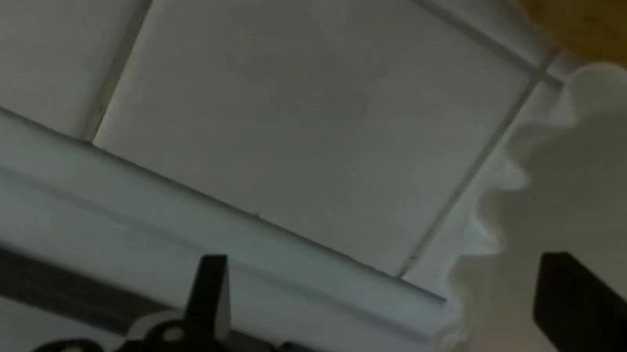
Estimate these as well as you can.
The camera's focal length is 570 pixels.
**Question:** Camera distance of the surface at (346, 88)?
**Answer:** Around 0.177 m.

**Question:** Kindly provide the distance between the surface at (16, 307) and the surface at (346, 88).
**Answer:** Best guess: 0.149 m.

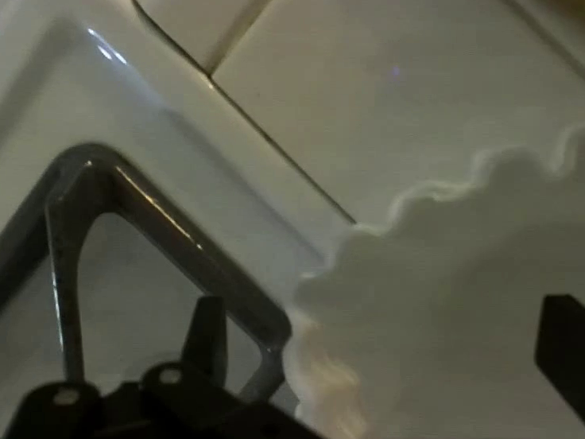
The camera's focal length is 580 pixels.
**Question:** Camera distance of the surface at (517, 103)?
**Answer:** Around 0.184 m.

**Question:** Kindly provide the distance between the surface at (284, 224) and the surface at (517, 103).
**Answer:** Best guess: 0.088 m.

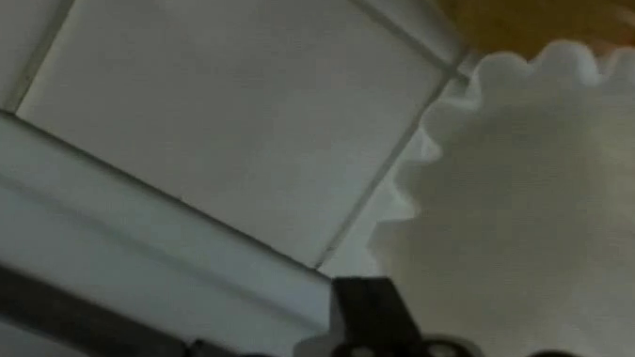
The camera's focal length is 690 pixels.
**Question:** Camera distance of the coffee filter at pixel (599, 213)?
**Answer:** Around 0.241 m.

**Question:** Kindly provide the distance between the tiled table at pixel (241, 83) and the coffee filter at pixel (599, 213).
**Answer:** Best guess: 0.127 m.

